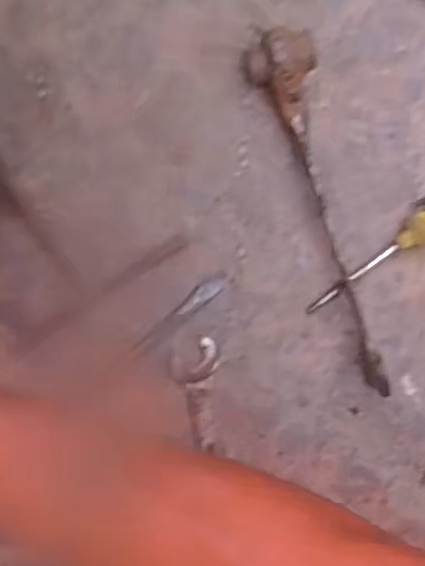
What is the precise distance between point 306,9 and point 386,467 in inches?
14.40

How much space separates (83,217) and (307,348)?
0.20 m

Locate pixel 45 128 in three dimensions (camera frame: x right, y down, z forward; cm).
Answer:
(-12.7, -11.5, 57.1)

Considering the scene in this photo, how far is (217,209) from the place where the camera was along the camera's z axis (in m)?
0.57

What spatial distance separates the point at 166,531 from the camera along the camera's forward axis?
540mm

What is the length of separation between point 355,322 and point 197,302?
0.13 meters

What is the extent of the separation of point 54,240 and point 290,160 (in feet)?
0.63

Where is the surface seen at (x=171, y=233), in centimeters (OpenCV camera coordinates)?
(-3.1, -3.6, 56.6)

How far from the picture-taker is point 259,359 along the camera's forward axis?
0.56m

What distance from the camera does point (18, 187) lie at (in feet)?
1.85

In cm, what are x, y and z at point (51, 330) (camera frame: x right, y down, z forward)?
(-12.5, 3.8, 56.2)

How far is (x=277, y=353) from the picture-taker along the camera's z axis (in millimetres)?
568

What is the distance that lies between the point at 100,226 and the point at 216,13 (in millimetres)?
184

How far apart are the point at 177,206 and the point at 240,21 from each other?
5.82 inches

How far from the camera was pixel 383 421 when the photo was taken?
575mm

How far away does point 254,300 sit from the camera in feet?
1.86

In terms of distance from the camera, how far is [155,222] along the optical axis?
0.57 metres

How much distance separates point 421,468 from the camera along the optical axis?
1.902 ft
